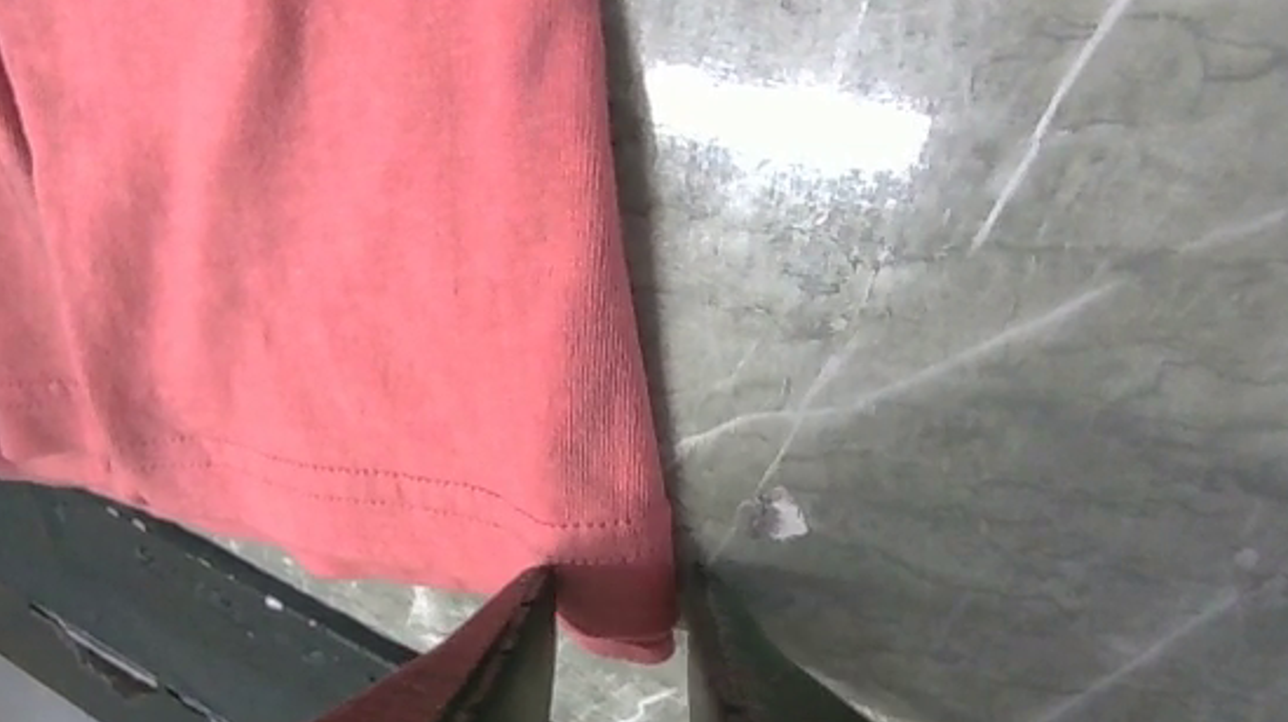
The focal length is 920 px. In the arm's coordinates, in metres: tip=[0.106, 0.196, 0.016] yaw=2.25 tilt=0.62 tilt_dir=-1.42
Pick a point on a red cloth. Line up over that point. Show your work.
Red cloth: at (249, 209)
Where the gripper would land: (619, 589)
Gap right in the image ~ -0.074 m
Gap up in the image ~ 0.050 m
Image right, in the arm's axes = (cos(yaw), sin(yaw)) = (cos(2.25), sin(2.25)) = (-0.628, 0.778)
Image up, in the arm's axes = (-sin(yaw), cos(yaw)) = (-0.778, -0.628)
Move = gap right * image right + gap up * image up = -0.074 * (-0.628, 0.778) + 0.050 * (-0.778, -0.628) = (0.008, -0.089) m
Goal = tip + move = (0.106, 0.196) + (0.008, -0.089) = (0.114, 0.107) m
Length of the move = sqrt(0.008**2 + (-0.089)**2) = 0.089 m
Lined up before moving (within 0.02 m)? 0.089 >= 0.02, so no
